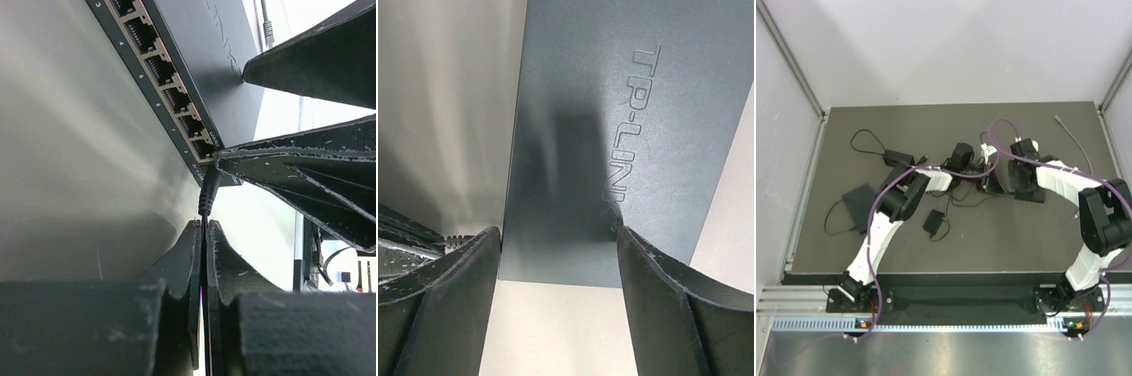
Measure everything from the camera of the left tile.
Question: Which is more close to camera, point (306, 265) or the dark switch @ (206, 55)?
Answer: The dark switch @ (206, 55).

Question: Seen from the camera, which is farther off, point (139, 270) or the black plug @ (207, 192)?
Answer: The black plug @ (207, 192).

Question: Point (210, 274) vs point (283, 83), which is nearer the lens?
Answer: Point (210, 274).

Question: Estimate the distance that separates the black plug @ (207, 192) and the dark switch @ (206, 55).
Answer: 0.063 m.

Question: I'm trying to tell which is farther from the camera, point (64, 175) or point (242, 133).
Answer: Point (242, 133).

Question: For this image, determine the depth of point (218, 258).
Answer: 0.095 m.

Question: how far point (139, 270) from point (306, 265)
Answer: 0.353 m.

